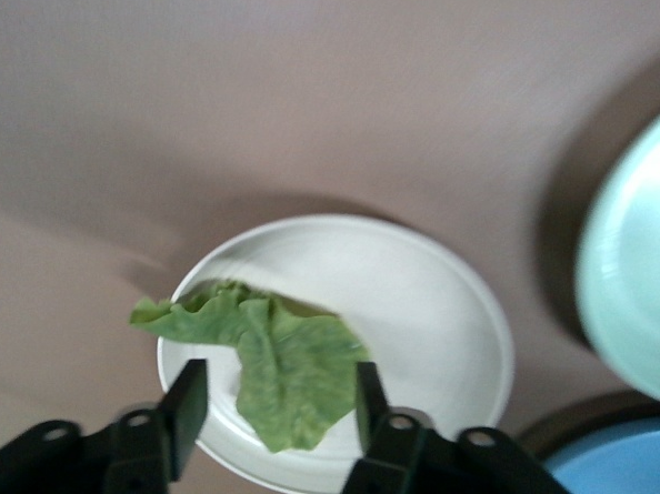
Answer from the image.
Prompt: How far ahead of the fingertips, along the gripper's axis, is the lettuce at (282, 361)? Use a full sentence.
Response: The fingertips would draw level with the lettuce at (282, 361) after a forward move of 8.2 centimetres.

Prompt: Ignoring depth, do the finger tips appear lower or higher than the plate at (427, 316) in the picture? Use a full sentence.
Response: In the picture, the finger tips appear lower than the plate at (427, 316).

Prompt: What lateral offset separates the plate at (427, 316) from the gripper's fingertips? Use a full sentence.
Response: The sideways correction needed to align the end effector with the plate at (427, 316) is 7.7 centimetres to the right.

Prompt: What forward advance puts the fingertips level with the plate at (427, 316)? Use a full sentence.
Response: Measured along the approach axis, the fingertips are short of the plate at (427, 316) by 7.7 centimetres.

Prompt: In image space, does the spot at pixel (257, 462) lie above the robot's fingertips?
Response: No.

